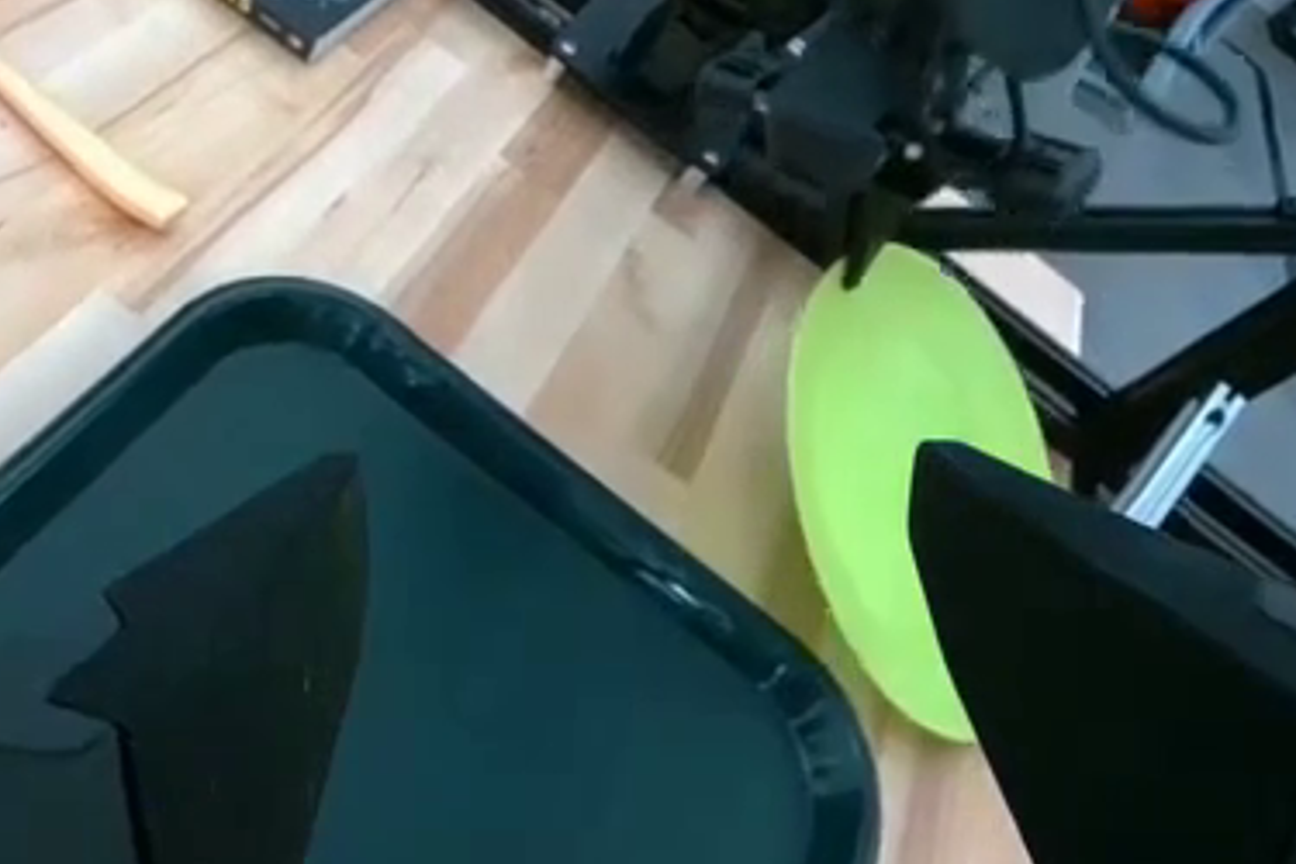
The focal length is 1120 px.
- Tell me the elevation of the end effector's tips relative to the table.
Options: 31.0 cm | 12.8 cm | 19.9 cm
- 31.0 cm
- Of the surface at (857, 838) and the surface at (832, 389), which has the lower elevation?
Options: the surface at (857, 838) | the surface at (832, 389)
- the surface at (857, 838)
